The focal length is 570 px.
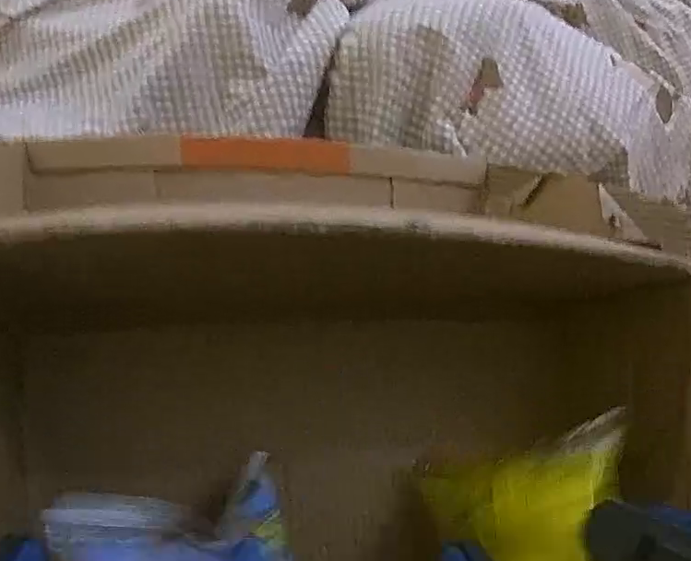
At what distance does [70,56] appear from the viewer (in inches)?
15.25

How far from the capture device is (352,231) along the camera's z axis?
0.475 feet

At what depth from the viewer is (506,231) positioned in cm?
16.5

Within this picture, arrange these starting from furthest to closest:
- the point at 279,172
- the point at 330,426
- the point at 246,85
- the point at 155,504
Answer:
the point at 246,85
the point at 279,172
the point at 330,426
the point at 155,504

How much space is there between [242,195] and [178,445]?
0.151 meters

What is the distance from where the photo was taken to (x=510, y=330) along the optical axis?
0.281m

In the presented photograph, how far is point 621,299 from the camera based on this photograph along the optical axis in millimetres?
250

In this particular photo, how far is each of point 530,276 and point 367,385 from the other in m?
0.085

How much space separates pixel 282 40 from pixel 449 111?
132 millimetres

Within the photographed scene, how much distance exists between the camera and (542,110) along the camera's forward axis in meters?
0.383

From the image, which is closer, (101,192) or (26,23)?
(101,192)

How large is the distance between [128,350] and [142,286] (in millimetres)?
56

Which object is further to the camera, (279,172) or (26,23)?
(26,23)

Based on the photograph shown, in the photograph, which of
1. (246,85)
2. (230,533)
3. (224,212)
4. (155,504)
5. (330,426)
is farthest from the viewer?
(246,85)

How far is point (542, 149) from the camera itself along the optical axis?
38.4 centimetres

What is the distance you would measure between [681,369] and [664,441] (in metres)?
0.034

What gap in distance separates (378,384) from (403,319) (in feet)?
0.105

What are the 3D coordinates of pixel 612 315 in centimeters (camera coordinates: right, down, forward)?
(13.4, 1.2, 26.2)

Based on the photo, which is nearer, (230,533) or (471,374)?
(230,533)

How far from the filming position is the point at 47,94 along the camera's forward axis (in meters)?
0.386

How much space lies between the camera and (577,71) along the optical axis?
39.2 cm

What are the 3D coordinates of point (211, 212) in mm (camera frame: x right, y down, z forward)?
(-31, -17, 131)

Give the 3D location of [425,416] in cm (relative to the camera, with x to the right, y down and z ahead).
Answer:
(3.7, 6.0, 24.9)
